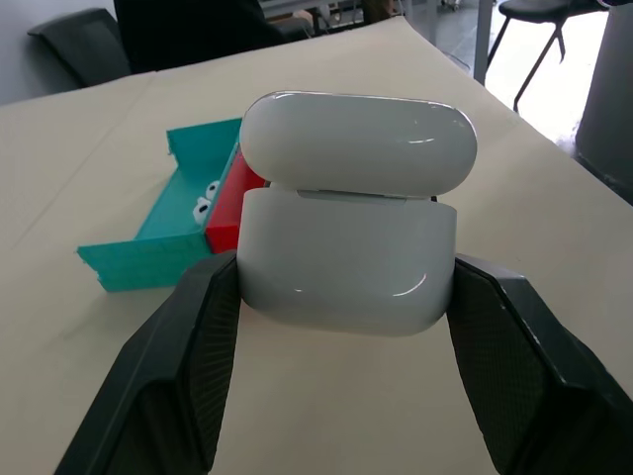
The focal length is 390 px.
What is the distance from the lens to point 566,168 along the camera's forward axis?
0.895 ft

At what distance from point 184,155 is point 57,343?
222mm

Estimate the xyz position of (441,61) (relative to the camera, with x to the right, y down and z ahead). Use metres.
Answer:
(0.170, -0.238, 0.517)

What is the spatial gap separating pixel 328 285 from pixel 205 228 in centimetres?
15.9

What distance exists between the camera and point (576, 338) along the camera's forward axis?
0.207 feet

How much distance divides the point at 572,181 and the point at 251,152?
0.255 metres

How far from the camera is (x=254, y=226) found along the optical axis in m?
0.092

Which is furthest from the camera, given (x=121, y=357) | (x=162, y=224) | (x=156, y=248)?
(x=162, y=224)

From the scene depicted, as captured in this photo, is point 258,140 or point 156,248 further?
point 156,248

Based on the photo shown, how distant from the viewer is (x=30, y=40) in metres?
0.901

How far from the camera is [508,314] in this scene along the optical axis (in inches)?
2.66

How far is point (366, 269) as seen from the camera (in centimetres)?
8.4

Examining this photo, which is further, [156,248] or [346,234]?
[156,248]

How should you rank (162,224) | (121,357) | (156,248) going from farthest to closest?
(162,224) > (156,248) > (121,357)

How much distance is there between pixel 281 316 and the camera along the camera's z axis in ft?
0.293

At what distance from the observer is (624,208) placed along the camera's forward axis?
0.226 m

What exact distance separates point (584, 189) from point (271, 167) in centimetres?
24.7

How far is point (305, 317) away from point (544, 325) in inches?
1.84

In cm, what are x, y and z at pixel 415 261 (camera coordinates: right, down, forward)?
(2.2, 0.5, 8.5)

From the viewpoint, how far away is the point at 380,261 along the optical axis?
85 mm

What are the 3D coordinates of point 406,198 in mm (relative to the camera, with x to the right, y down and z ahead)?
(20, -9, 87)

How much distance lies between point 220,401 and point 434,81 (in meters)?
0.482
